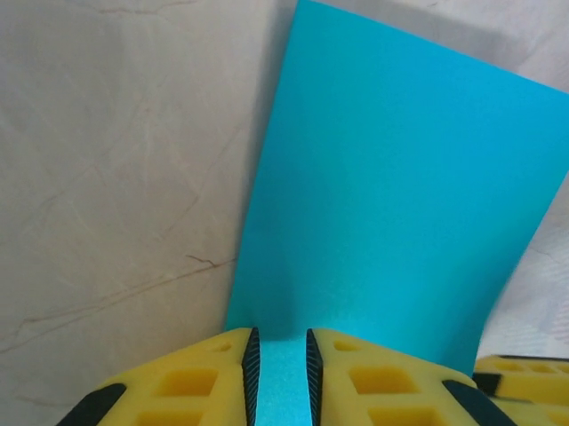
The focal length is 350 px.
[INFO] sideways and up-down TCP shift to the paper located at (390, 196): 3 cm to the right, then 3 cm up.
[INFO] the paper located at (390, 196) approach depth from the gripper tips: 3 cm.
